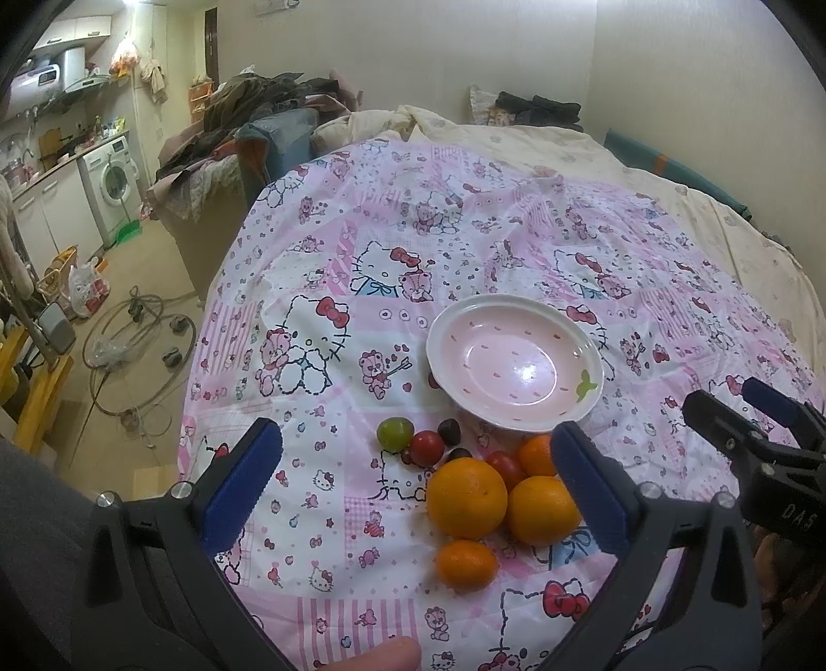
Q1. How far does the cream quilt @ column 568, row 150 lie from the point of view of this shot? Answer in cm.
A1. 106.4

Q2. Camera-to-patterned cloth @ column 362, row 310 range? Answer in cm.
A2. 36.1

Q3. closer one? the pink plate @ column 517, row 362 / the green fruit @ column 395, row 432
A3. green fruit

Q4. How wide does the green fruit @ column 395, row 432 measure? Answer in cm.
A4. 2.9

